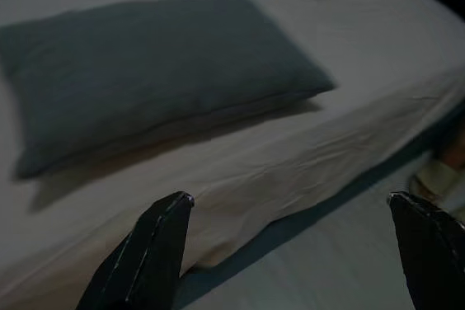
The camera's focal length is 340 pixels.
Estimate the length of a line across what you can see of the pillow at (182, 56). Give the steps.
Real size ≈ 38.5 cm
Edges: (17, 102), (280, 29)
Size in the image = √((280 − 17)² + (102 − 29)²) = 273 px
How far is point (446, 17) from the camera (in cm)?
88.8
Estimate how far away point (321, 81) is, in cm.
53.1
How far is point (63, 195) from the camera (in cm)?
43.6
